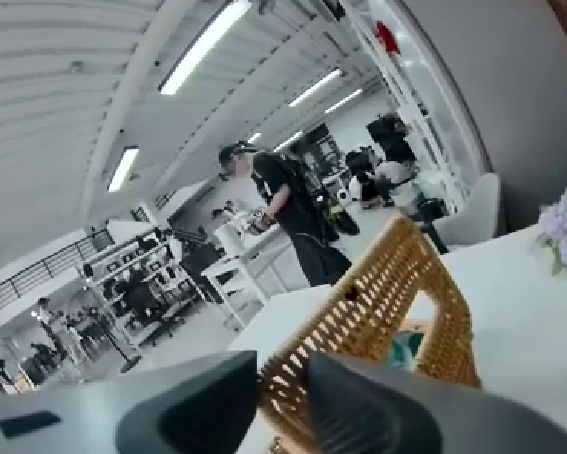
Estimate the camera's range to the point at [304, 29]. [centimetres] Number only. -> 269.0
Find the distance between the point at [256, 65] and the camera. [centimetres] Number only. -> 314.1
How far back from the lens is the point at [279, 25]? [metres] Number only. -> 2.447
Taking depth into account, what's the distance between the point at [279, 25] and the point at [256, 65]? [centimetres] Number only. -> 79.0
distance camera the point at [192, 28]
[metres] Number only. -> 1.818
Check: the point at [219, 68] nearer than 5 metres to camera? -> Yes
